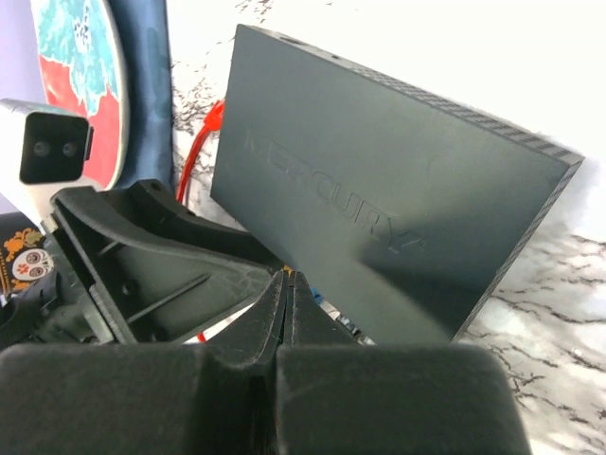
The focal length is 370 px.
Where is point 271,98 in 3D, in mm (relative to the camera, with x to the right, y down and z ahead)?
(-16, -62, 175)

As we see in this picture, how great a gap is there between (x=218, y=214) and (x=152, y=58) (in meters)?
0.125

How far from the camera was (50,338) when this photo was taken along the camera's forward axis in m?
0.229

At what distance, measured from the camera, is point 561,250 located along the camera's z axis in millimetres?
129

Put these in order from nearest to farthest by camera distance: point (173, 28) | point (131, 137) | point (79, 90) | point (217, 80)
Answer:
point (217, 80) < point (173, 28) < point (131, 137) < point (79, 90)

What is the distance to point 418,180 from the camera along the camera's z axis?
13.2cm

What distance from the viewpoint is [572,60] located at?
115 mm

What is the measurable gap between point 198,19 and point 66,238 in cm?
16.1

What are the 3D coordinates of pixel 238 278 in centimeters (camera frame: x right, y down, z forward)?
(-3.4, 2.4, 18.7)

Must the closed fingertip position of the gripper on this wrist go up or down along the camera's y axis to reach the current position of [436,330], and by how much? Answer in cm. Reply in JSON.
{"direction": "down", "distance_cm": 1.9}

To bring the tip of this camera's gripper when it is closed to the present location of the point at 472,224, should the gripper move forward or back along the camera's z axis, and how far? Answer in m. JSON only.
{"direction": "back", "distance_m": 0.027}

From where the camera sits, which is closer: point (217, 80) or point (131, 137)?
point (217, 80)

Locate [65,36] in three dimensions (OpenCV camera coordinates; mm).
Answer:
(-245, -197, 376)

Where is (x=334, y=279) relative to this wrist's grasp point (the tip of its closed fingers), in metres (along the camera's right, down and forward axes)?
(0.019, 0.003, 0.022)

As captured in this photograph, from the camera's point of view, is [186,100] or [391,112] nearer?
[391,112]

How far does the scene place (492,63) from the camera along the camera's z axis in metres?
0.131

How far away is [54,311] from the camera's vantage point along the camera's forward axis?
0.225 m

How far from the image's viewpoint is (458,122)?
0.118 metres

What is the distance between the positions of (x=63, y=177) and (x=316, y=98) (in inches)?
6.80

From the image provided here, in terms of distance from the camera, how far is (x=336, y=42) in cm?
17.3

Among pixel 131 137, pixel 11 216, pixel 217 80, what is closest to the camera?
pixel 217 80

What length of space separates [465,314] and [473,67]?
9.0 centimetres

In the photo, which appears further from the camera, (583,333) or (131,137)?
(131,137)

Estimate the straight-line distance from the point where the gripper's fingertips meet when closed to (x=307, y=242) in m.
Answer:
0.034

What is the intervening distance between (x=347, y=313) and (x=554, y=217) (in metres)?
0.090

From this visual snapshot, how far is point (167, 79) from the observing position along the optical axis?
27.8 cm

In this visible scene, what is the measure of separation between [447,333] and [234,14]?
0.679 feet
